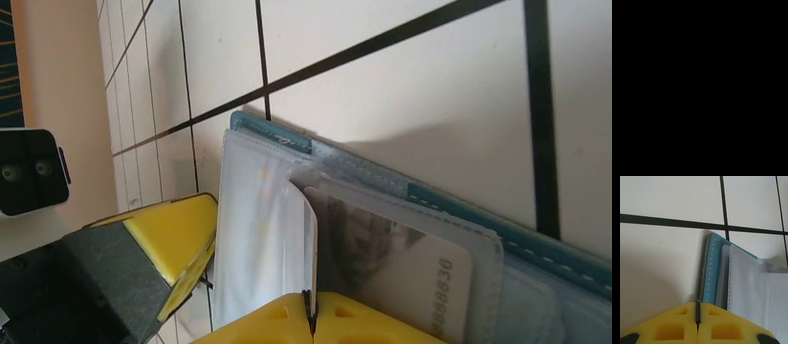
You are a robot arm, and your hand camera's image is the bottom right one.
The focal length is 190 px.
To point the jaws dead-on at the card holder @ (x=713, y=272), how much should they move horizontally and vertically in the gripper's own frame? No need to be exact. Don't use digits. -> Right one centimetre, up one centimetre.
